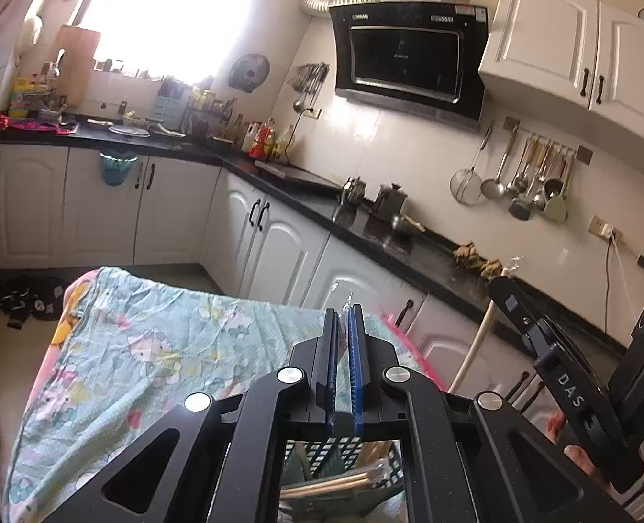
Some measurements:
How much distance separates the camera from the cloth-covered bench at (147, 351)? 0.416m.
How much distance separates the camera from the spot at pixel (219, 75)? 1.613m.
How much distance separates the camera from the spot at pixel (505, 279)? 0.173m.
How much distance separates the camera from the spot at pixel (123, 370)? 0.359m.
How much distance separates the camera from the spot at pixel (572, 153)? 0.841m.
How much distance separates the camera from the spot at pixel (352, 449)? 0.304m.
